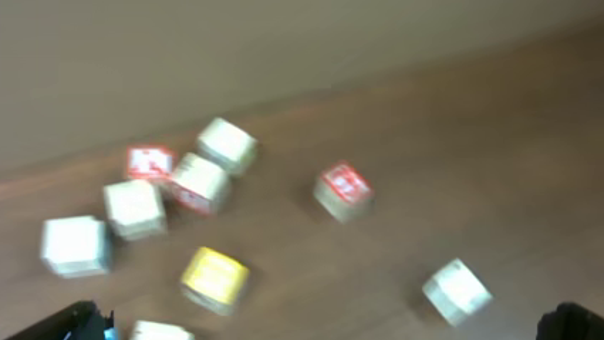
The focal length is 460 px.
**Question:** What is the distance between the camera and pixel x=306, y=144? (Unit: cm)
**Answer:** 44.3 centimeters from the camera.

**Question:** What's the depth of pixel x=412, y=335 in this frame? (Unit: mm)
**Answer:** The camera is 350 millimeters from pixel x=412, y=335.

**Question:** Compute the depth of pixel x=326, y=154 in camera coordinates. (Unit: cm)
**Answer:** I'd say 43.9 centimeters.

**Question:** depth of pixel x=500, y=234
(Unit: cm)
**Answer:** Roughly 41.4 centimeters.

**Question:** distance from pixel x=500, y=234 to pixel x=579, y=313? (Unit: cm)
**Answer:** I get 35.7 centimeters.

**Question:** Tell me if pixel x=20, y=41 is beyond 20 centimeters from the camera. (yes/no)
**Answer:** Yes.

